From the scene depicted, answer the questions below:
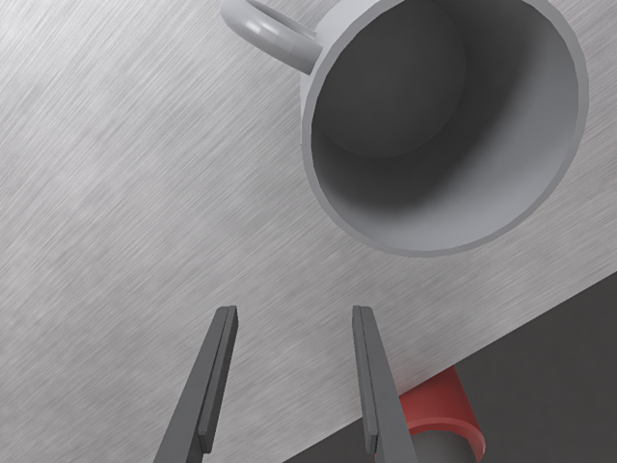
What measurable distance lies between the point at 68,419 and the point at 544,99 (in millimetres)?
393

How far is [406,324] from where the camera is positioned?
30.1cm

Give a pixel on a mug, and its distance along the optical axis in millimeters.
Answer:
[430, 114], 224 millimeters

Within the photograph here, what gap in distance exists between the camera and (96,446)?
1.183ft

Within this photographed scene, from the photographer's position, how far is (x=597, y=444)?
140.3cm

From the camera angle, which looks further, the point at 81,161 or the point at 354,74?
the point at 81,161

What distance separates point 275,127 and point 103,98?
0.091m

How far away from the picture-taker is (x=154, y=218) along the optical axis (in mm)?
256

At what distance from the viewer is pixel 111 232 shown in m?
0.260

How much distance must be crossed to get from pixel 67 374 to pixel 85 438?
2.98 inches

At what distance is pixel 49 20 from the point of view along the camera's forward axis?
0.203 meters

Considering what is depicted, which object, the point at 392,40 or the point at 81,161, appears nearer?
the point at 392,40

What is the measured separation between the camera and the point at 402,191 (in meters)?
0.195

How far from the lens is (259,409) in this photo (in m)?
0.342

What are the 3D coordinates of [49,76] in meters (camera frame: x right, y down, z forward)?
(-0.132, -0.079, 0.215)

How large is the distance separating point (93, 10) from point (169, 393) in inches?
10.45

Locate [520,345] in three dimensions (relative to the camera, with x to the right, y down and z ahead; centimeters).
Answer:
(59.1, 31.9, 118.0)

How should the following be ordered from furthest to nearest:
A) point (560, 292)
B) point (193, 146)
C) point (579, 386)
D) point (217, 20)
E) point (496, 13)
1. point (579, 386)
2. point (560, 292)
3. point (193, 146)
4. point (217, 20)
5. point (496, 13)
